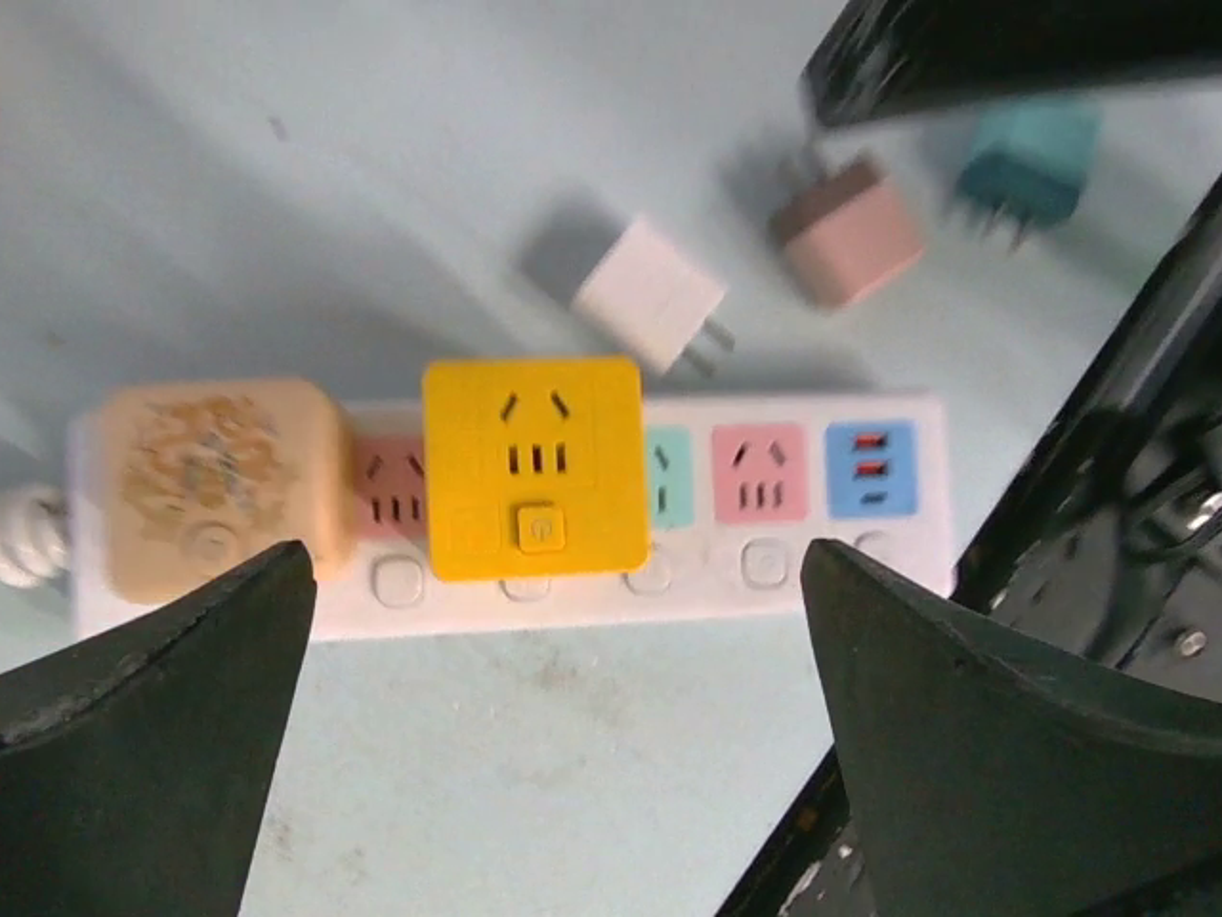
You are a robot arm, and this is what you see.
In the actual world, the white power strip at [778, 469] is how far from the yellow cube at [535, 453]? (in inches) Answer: Roughly 4.3 inches
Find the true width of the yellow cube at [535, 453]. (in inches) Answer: Roughly 2.2 inches
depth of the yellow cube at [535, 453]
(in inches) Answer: Roughly 8.7 inches
